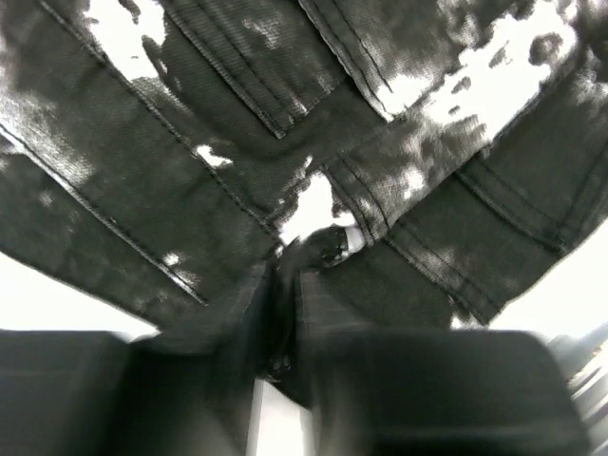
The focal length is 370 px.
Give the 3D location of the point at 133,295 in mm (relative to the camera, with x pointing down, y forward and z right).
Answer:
(27, 158, -69)

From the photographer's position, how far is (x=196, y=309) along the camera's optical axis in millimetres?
158

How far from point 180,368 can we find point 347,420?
2.3 cm

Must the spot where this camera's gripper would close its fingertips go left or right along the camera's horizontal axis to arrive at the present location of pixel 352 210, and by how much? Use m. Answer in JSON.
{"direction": "right", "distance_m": 0.027}

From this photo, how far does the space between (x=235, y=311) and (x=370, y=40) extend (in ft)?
0.390

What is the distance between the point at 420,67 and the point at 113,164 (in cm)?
13.1

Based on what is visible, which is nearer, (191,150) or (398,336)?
(398,336)

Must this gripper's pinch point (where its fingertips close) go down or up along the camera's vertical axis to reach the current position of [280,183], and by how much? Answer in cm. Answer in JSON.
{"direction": "up", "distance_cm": 3.7}

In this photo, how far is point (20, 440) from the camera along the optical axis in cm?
2.9

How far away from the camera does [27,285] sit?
6.05 inches

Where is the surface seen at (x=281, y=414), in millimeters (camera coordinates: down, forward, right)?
(82, 166, -7)

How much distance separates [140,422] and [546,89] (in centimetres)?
18.1

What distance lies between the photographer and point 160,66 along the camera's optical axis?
0.478ft

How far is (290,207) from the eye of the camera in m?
0.153

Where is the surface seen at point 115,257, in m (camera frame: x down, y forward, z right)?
(0.011, 0.154, -0.075)

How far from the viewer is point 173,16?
140 millimetres

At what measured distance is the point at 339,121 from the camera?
6.11 inches

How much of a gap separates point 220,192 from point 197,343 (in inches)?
3.60

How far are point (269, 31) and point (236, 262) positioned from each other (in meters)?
0.093

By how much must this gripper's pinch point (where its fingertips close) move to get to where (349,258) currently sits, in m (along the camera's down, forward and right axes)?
(-0.005, 0.010, 0.028)

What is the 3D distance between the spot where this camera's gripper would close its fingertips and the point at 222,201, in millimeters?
39

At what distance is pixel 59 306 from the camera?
156 millimetres

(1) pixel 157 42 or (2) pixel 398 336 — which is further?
(1) pixel 157 42

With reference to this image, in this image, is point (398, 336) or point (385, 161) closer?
point (398, 336)

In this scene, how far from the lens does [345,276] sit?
0.528ft
